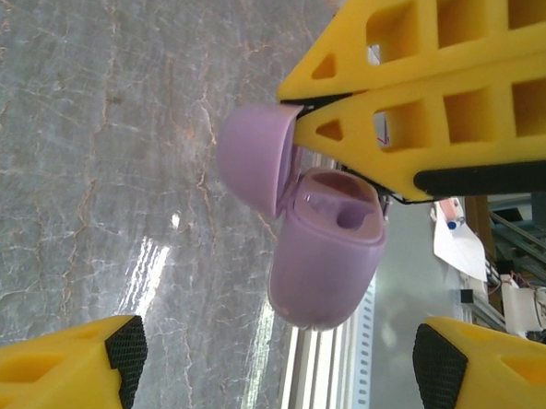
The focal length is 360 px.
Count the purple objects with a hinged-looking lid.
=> One.
Distance from camera to the spot at pixel 430,9: does it exceed 10 centimetres? Answer yes or no.
=> no
How far off is the spot near 327,258 from whoever took this picture, in centimetres? No need to be exact.
=> 6 centimetres
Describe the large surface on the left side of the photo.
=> It is a shiny grey surface with a marbled pattern and thin brownish veins.
From where the camera is, is the spot at pixel 540,302 the more distant one compared to the spot at pixel 2,187? Answer yes or no.
=> yes
Does the spot at pixel 456,247 or the spot at pixel 181,258 sit farther from the camera?
=> the spot at pixel 456,247
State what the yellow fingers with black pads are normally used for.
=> Gripping and holding objects.
